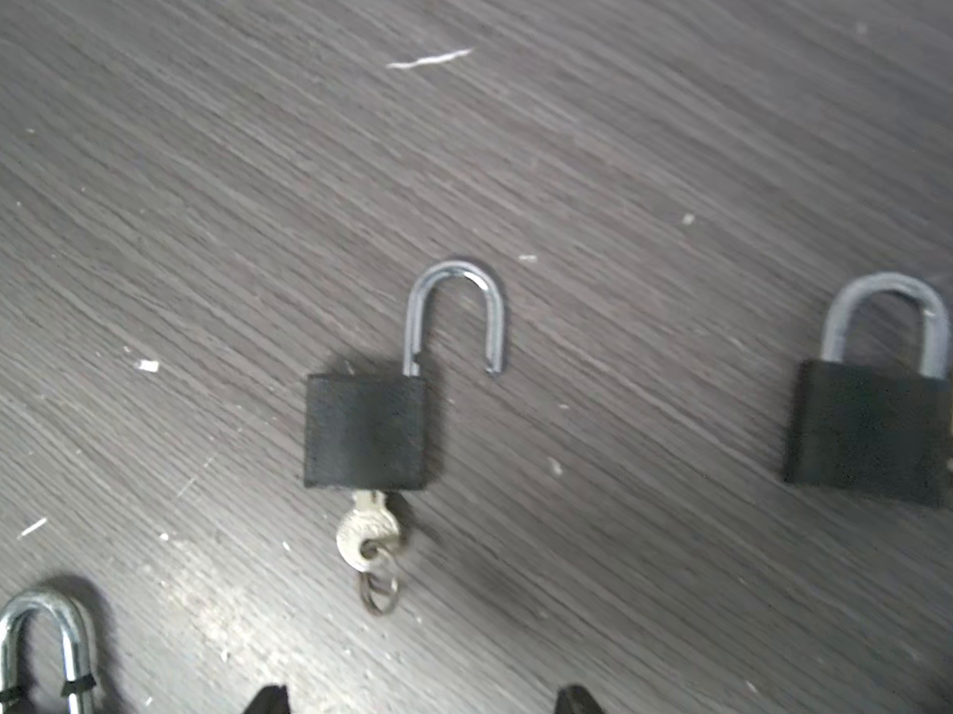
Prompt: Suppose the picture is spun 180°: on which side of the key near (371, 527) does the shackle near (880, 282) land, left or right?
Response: left

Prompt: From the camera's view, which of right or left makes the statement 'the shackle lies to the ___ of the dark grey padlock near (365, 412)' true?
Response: right

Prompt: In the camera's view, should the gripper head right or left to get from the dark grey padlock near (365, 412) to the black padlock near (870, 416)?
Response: right

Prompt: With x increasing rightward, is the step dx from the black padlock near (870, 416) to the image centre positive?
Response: no

